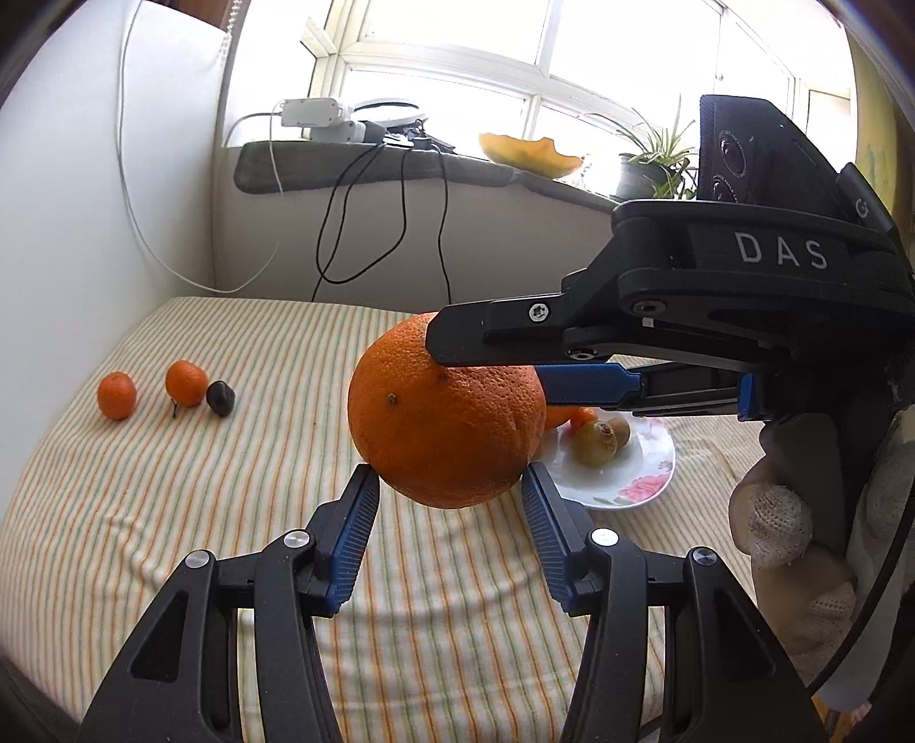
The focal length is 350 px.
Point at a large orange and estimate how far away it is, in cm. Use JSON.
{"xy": [449, 437], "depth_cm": 10.2}
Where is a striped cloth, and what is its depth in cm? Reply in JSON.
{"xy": [449, 643], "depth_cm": 13.4}
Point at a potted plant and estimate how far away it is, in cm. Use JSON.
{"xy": [662, 168], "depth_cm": 43.4}
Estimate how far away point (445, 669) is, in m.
0.12
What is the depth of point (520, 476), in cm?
11.5
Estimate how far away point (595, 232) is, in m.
0.52
